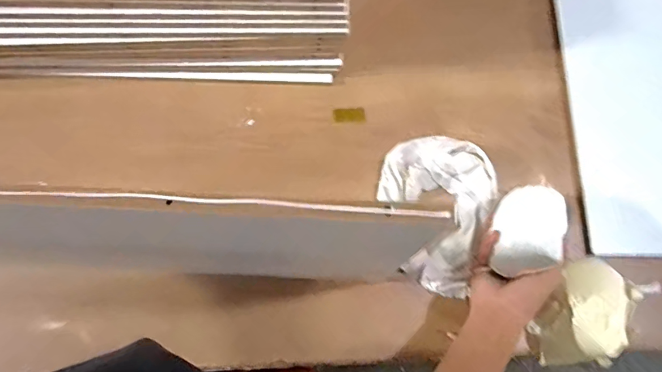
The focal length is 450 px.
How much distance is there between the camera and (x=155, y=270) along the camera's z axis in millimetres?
588

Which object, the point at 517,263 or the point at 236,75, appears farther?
the point at 236,75

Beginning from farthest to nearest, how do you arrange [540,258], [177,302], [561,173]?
[561,173]
[177,302]
[540,258]

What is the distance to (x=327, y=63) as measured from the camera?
2.228ft

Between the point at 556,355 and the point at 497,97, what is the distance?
0.364 meters

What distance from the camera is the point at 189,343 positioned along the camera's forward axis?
577 mm

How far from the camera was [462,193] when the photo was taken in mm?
650

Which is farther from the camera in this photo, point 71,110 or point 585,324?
point 71,110

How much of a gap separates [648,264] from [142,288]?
2.322 ft

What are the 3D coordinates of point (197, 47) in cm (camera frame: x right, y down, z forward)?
(-19.1, -19.8, 64.6)

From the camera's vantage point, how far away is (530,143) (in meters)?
0.673

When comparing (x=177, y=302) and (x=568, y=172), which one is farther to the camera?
(x=568, y=172)

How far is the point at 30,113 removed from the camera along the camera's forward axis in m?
0.708

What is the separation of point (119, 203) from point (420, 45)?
568mm

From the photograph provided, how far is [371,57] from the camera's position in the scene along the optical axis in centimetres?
70.1

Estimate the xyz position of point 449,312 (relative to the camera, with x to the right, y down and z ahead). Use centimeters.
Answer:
(15.8, 16.8, 60.4)

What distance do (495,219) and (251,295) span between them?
32.9 centimetres

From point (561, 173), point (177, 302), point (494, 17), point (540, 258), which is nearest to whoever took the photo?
point (540, 258)

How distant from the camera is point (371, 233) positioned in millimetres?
612

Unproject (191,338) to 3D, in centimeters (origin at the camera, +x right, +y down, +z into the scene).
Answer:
(-17.9, 19.5, 57.9)

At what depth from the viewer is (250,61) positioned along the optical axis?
669mm

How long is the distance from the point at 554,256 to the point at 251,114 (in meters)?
0.452

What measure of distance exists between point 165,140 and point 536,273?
0.533 metres
